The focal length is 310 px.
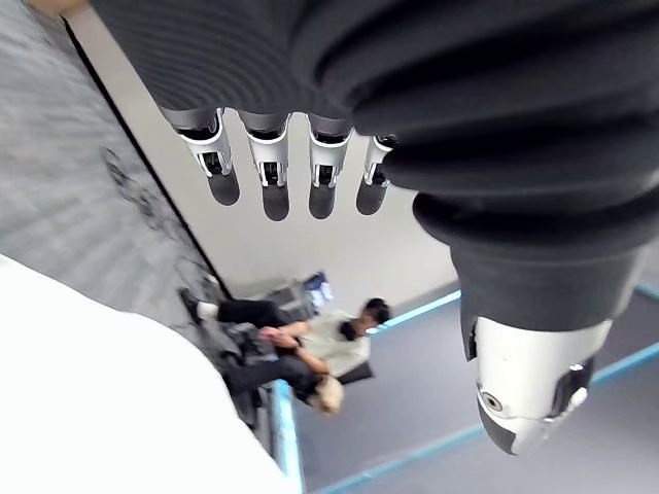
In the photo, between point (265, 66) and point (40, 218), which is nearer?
point (265, 66)

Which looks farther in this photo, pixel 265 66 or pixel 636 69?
pixel 265 66

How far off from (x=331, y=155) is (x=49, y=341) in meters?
0.212

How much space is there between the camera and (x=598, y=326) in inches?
4.22

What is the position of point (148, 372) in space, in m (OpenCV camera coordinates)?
(-0.146, 0.089, 0.240)

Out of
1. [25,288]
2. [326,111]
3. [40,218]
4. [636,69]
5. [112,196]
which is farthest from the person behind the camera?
[112,196]

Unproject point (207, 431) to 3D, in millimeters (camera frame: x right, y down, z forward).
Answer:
(-105, 140, 249)

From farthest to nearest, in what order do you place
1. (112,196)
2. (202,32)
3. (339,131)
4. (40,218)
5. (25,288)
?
(112,196) > (40,218) > (25,288) > (339,131) > (202,32)

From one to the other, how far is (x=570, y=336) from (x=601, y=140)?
0.287ft

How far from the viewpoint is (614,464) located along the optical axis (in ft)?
3.963

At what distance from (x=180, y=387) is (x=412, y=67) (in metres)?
0.283

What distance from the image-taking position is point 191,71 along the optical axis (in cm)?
7.3

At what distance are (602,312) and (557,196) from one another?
0.190 feet

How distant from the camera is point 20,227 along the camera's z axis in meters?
0.943

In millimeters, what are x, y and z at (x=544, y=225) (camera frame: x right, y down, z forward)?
(47, -7, 71)

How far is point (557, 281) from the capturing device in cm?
9.3

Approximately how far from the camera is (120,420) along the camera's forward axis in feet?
0.647

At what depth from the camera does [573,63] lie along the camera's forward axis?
0.042 metres

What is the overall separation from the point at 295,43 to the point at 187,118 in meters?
0.057

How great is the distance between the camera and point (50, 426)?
16.4 centimetres

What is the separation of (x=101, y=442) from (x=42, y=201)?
4.349ft

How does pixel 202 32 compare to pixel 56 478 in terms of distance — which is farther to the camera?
pixel 56 478

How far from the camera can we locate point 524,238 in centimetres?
7.3
